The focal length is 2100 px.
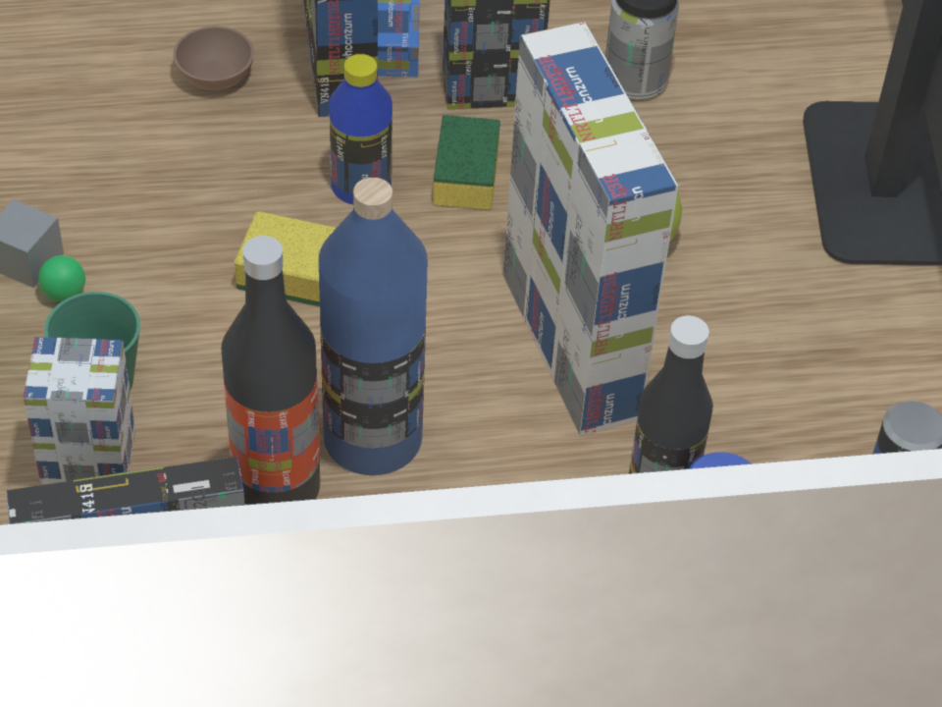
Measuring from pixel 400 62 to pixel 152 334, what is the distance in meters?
0.417

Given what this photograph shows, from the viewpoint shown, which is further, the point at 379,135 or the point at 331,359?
the point at 379,135

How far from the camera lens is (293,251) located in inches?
76.75

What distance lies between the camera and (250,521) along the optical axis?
1134 mm

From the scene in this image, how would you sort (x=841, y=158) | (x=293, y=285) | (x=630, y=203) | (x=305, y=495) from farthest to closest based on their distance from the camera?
(x=841, y=158)
(x=293, y=285)
(x=305, y=495)
(x=630, y=203)

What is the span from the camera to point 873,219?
2043mm

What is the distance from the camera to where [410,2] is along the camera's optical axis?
2174mm

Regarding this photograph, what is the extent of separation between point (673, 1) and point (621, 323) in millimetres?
445

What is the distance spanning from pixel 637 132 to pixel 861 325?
393 millimetres

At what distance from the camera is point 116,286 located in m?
1.966

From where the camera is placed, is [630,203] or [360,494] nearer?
[630,203]

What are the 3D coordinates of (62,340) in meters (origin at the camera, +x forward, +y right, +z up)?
(1.759, -0.343, 0.011)

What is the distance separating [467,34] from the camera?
2057 millimetres

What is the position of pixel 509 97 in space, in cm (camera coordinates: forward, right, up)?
(212.8, 3.9, 25.9)

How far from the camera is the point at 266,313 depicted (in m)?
1.628

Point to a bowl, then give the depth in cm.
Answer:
[214, 57], 216.3 cm

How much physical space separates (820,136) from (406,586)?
1.065 meters

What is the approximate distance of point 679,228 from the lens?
2.040 metres
